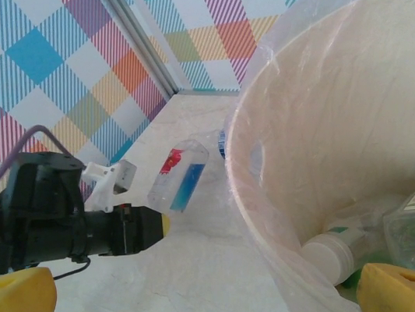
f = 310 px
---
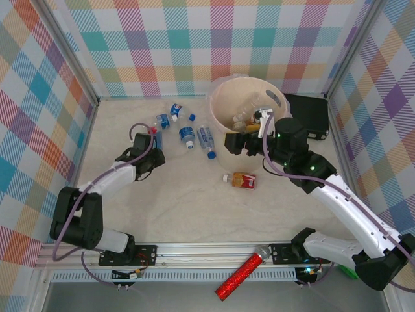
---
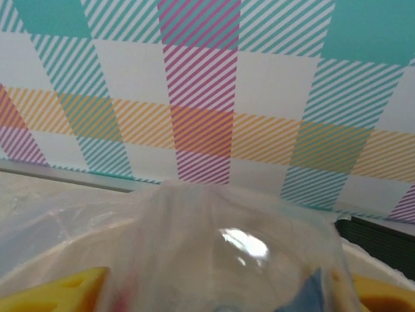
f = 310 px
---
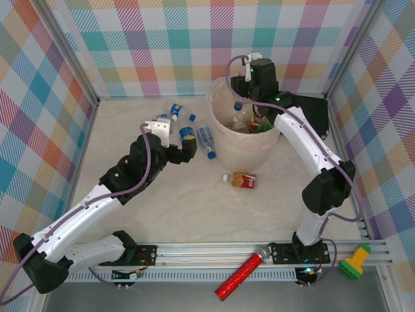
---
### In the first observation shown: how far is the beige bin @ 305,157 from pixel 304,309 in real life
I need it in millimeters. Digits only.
195

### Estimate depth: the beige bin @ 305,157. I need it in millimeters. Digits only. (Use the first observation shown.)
292

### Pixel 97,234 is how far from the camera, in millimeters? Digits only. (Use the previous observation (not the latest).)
144

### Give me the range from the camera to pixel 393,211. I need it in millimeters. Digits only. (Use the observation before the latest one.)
489

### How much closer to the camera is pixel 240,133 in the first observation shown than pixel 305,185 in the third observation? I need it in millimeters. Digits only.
284

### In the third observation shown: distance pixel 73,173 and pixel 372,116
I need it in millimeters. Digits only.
501

